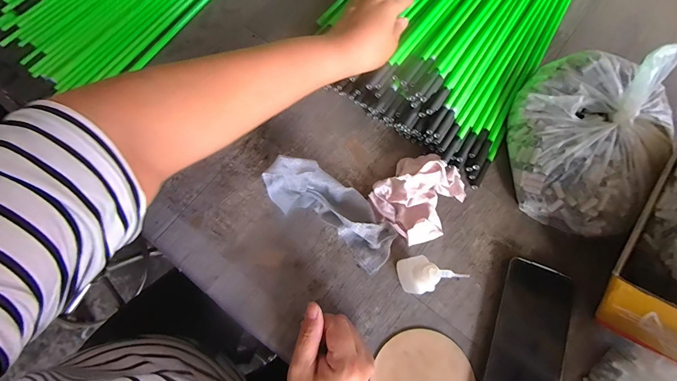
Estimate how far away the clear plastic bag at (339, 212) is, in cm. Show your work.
Edge pixels: (269, 167), (390, 253)
Real size ≈ 16.1 cm
Size in the image = √((390 - 269)² + (253 - 167)²) = 148 px
Focal length ≈ 310 px
Depth = focal length · real size / size in the image = 310 · 16.1 / 148 = 33.7 cm
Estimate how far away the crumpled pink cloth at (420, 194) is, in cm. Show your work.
Edge pixels: (393, 227), (457, 168)
Real size ≈ 9.9 cm
Size in the image = √((457 - 393)² + (227 - 168)²) = 87 px
Depth = focal length · real size / size in the image = 310 · 9.9 / 87 = 35.3 cm
